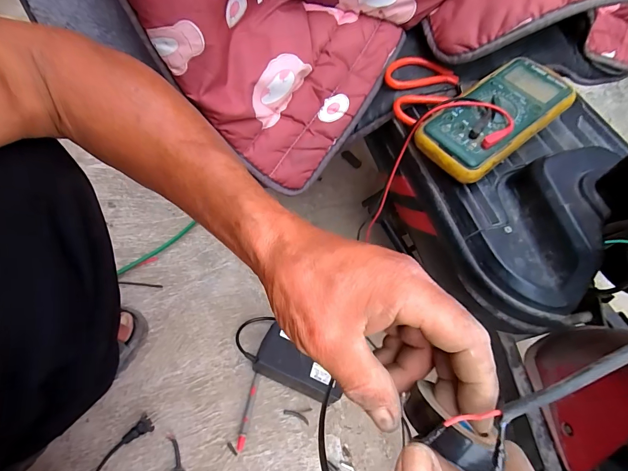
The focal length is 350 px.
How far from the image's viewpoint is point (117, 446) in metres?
0.499

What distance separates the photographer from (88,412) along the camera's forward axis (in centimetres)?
51.4

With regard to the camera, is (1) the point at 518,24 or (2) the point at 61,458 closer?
(1) the point at 518,24

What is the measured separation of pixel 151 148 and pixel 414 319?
7.83 inches

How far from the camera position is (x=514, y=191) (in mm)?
404

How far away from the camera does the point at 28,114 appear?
0.229 metres

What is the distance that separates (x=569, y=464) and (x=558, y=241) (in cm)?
24.4

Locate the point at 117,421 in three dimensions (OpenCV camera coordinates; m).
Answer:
(-0.297, 0.281, 0.517)

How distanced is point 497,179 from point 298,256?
330 mm

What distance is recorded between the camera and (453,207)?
414mm

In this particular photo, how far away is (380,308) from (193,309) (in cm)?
53.1

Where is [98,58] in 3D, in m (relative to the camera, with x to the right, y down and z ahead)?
(-0.155, -0.127, 0.248)

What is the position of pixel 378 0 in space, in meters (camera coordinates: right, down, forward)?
(0.081, -0.299, 0.453)

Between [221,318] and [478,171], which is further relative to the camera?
[221,318]

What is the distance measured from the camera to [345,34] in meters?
0.467

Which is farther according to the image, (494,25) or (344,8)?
(344,8)

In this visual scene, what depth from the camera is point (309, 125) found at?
0.489 meters

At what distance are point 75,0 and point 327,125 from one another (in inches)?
12.14

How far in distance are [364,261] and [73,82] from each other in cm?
23.2

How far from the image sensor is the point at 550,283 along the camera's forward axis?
0.353 m

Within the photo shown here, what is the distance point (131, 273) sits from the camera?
2.076 feet

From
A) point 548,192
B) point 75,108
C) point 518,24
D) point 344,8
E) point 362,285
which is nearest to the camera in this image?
point 362,285

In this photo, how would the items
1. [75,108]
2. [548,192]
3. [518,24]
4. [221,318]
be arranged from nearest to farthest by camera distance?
[75,108]
[548,192]
[518,24]
[221,318]
